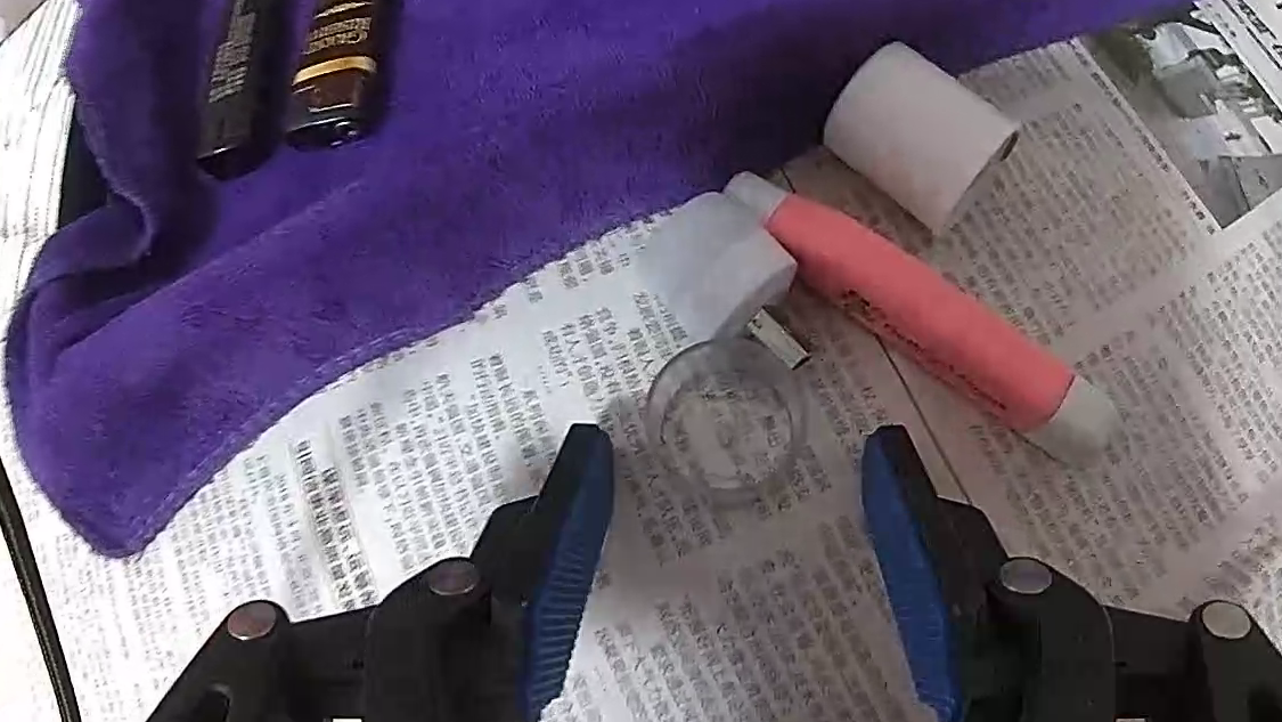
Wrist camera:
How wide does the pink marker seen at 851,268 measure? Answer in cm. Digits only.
1.6

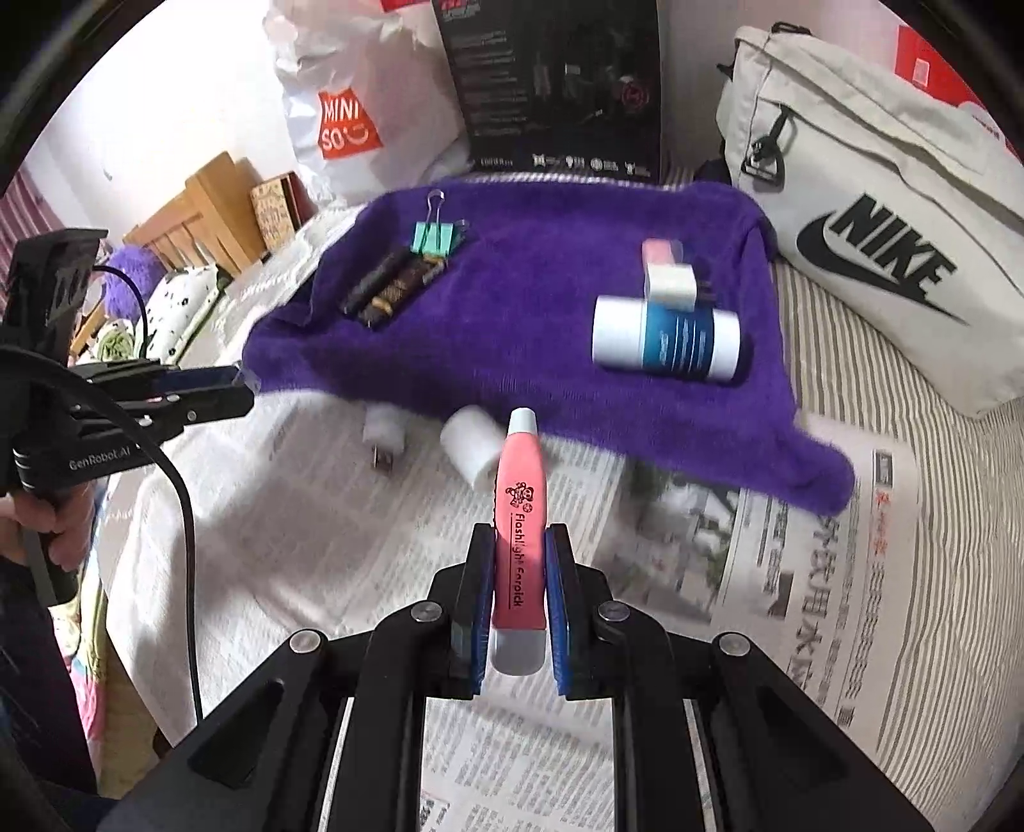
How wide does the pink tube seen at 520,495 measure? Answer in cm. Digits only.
1.4

